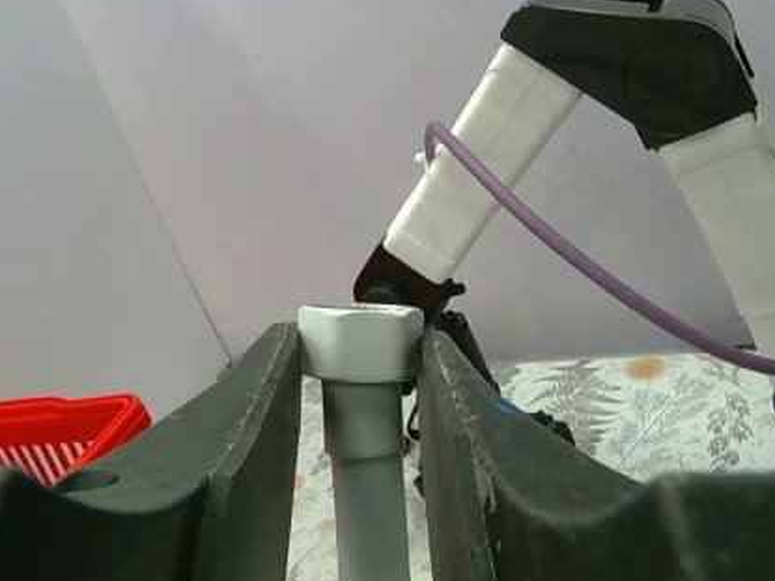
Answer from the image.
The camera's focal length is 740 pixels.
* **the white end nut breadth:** 1.4 cm.
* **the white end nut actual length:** 2.1 cm.
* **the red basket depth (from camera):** 59.6 cm.
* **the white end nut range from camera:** 13.2 cm.
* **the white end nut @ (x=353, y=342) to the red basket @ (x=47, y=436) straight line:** 54.8 cm.
